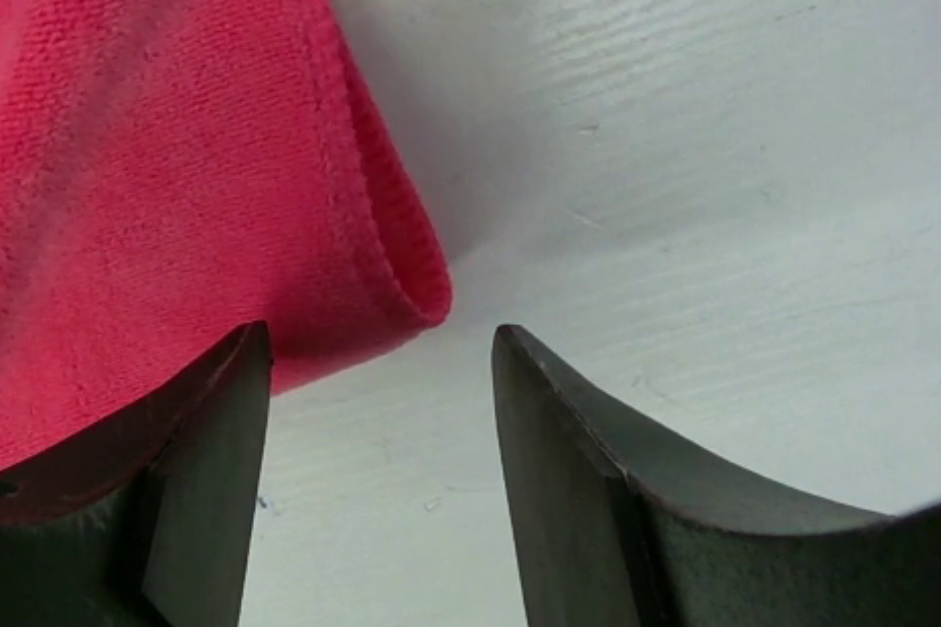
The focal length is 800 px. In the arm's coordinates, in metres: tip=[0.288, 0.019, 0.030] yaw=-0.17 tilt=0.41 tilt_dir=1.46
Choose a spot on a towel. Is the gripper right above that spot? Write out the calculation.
Towel: at (53, 132)
Going straight down, the gripper lands at: (380, 332)
Offset right in the image ~ -0.060 m
Offset up in the image ~ 0.037 m
Image right, in the arm's axes = (cos(yaw), sin(yaw)) = (cos(-0.17), sin(-0.17)) = (0.986, -0.169)
Image up, in the arm's axes = (-sin(yaw), cos(yaw)) = (0.169, 0.986)
Move = offset right * image right + offset up * image up = -0.060 * (0.986, -0.169) + 0.037 * (0.169, 0.986) = (-0.053, 0.047) m
New position = tip + move = (0.288, 0.019) + (-0.053, 0.047) = (0.235, 0.066) m
Distance to move = sqrt((-0.053)**2 + 0.047**2) = 0.071 m
Lined up (within 0.02 m)? 0.071 >= 0.02, so no
